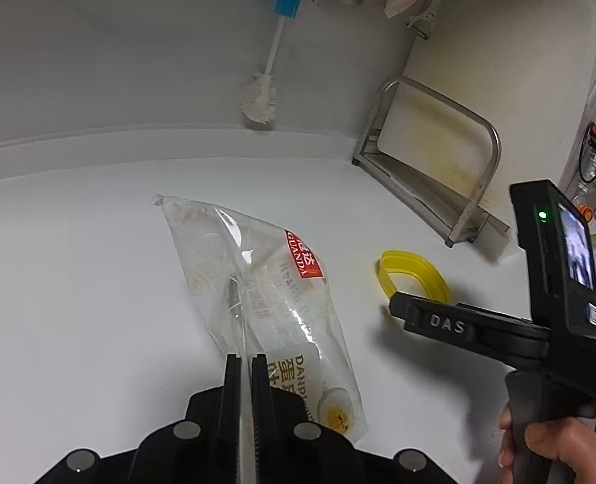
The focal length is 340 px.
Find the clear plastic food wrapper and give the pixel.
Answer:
(268,295)

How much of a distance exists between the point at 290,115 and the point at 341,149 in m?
0.116

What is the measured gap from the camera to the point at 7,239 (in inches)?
8.23

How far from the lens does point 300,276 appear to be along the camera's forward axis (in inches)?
5.67

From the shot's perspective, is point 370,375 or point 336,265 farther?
point 336,265

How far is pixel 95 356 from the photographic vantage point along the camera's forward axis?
16.7cm

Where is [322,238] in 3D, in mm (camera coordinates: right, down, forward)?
(24, -4, 340)

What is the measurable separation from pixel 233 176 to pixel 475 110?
327 millimetres

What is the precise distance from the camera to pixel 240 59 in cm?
35.9

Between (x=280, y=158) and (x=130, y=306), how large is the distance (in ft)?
1.076

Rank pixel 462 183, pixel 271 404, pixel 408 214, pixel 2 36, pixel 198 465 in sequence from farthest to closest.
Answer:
1. pixel 408 214
2. pixel 462 183
3. pixel 2 36
4. pixel 271 404
5. pixel 198 465

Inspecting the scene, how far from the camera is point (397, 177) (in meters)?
0.490

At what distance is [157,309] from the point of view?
211 mm

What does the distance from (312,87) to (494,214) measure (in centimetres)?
28.8

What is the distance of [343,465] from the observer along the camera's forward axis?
0.203 feet

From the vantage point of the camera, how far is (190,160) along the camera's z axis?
396mm

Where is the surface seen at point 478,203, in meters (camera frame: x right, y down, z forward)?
(0.231, -0.054, 0.388)

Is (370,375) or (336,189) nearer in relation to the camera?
(370,375)
